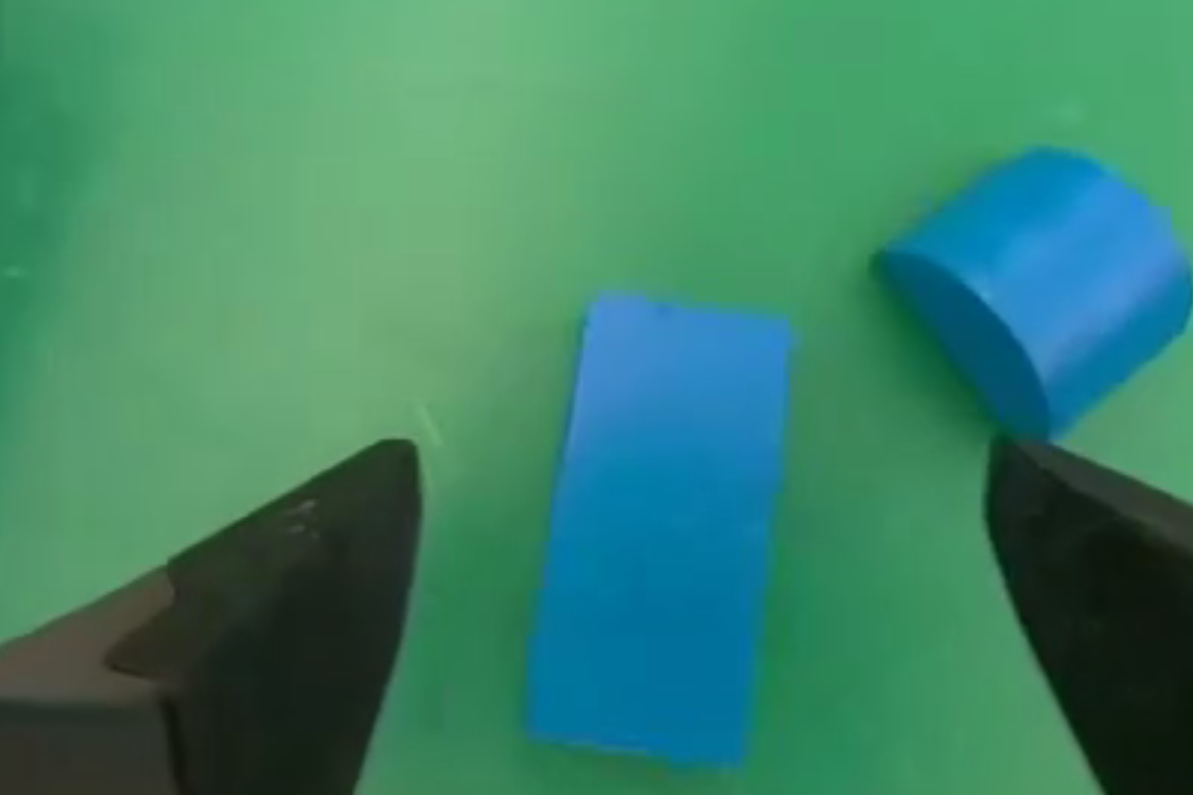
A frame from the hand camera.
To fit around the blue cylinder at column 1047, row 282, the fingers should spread 34 mm.
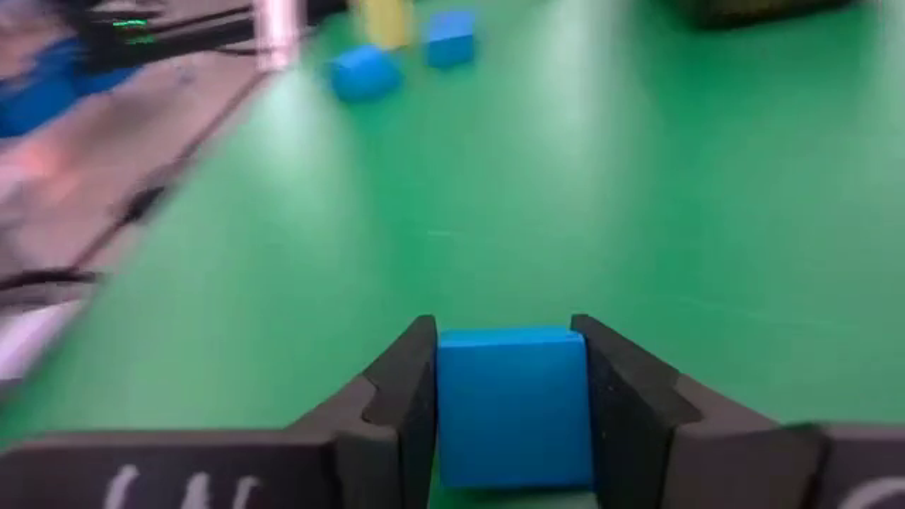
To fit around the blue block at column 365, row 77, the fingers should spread 38 mm.
